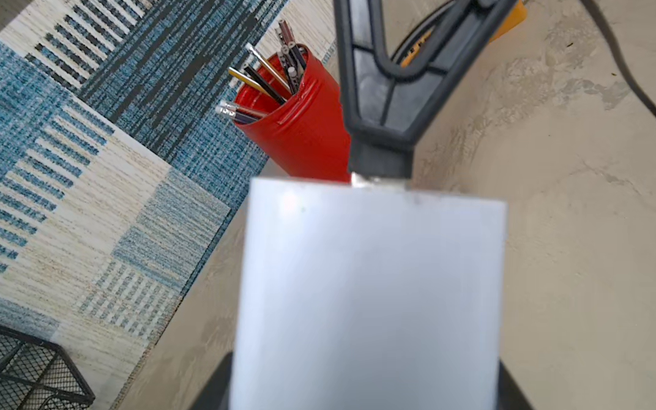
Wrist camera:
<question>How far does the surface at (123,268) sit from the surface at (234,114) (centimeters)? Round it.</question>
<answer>29 centimeters</answer>
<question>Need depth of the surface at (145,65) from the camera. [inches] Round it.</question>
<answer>22 inches</answer>
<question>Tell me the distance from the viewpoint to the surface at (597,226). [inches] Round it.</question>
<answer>12 inches</answer>
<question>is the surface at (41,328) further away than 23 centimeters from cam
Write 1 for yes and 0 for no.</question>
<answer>1</answer>
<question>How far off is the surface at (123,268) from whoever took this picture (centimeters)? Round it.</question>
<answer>58 centimeters</answer>
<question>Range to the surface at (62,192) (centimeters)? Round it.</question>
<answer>52 centimeters</answer>
